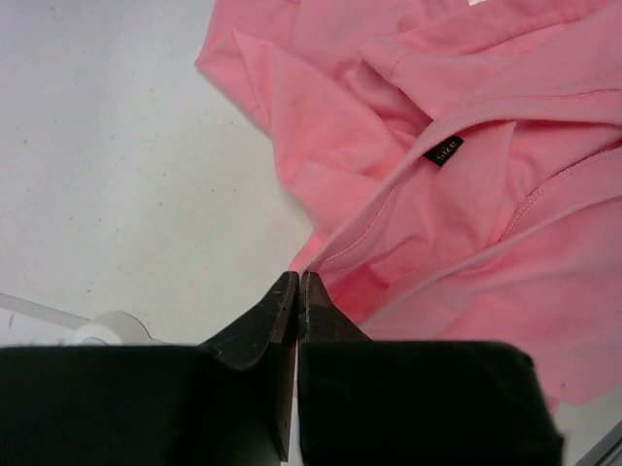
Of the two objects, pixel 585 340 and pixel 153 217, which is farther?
pixel 153 217

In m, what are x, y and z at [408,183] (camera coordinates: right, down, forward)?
(0.048, -0.028, 0.193)

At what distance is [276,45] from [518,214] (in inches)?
6.54

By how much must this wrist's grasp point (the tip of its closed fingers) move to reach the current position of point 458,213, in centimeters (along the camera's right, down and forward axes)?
(7.7, -2.9, 3.7)

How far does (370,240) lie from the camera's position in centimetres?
19.5

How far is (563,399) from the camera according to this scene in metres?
0.195

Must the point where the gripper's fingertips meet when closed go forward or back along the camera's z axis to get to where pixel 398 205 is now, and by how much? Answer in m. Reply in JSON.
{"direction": "forward", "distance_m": 0.046}

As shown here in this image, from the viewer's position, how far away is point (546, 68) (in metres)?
0.175

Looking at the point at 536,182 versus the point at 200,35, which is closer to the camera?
the point at 536,182

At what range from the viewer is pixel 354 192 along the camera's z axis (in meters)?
0.212

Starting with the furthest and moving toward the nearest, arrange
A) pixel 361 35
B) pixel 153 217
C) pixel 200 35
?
pixel 153 217, pixel 200 35, pixel 361 35

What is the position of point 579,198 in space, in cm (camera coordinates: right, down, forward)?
(12.4, -1.8, 17.5)

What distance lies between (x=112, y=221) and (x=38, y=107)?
0.109 meters

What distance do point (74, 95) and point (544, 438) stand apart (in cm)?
34.9

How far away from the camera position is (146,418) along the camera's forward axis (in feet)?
0.101

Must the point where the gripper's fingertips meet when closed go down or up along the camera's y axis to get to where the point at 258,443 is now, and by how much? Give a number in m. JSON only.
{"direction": "down", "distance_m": 0.020}

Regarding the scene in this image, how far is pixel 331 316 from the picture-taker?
97 millimetres

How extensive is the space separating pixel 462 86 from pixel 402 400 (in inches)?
7.74

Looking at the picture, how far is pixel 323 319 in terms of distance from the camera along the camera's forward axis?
94mm

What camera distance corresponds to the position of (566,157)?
0.583 ft

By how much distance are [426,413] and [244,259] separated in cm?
24.5

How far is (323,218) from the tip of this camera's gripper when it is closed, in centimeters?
7.9

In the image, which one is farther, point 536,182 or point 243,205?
point 243,205

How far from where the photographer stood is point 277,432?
0.242ft

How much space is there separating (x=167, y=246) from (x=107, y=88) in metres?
0.125

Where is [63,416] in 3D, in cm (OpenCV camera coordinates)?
(-2.1, 1.5, 3.1)

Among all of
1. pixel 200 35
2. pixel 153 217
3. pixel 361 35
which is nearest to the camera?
pixel 361 35
